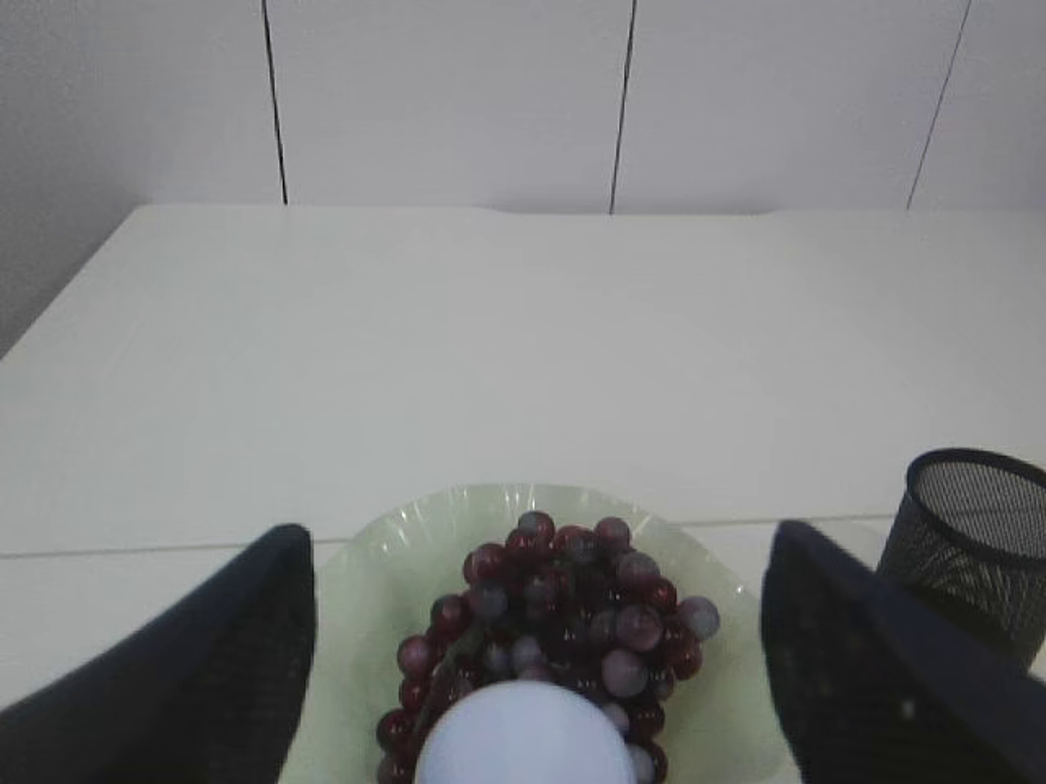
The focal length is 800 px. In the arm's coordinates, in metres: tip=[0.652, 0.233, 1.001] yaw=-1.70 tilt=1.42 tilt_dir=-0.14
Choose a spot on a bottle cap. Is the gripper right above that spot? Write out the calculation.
Bottle cap: at (528, 737)
Spot straight below the gripper: (516, 763)
Gap right in the picture ~ 0.001 m
Gap up in the picture ~ 0.005 m
Picture right, in the arm's axes = (cos(yaw), sin(yaw)) = (cos(-1.70), sin(-1.70)) = (-0.129, -0.992)
Picture up, in the arm's axes = (-sin(yaw), cos(yaw)) = (0.992, -0.129)
Move = gap right * picture right + gap up * picture up = 0.001 * (-0.129, -0.992) + 0.005 * (0.992, -0.129) = (0.005, -0.002) m
New position = tip + move = (0.652, 0.233) + (0.005, -0.002) = (0.657, 0.231) m
Distance to move = sqrt(0.005**2 + (-0.002)**2) = 0.005 m
Lined up (within 0.02 m)? 0.005 < 0.02, so yes
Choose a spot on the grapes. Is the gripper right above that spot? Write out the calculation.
Grapes: at (563, 614)
Spot straight below the gripper: (516, 763)
Gap right in the picture ~ 0.029 m
Gap up in the picture ~ 0.166 m
Picture right, in the arm's axes = (cos(yaw), sin(yaw)) = (cos(-1.70), sin(-1.70)) = (-0.129, -0.992)
Picture up, in the arm's axes = (-sin(yaw), cos(yaw)) = (0.992, -0.129)
Move = gap right * picture right + gap up * picture up = 0.029 * (-0.129, -0.992) + 0.166 * (0.992, -0.129) = (0.161, -0.050) m
New position = tip + move = (0.652, 0.233) + (0.161, -0.050) = (0.813, 0.183) m
Distance to move = sqrt(0.161**2 + (-0.050)**2) = 0.169 m
Lined up (within 0.02 m)? 0.169 >= 0.02, so no
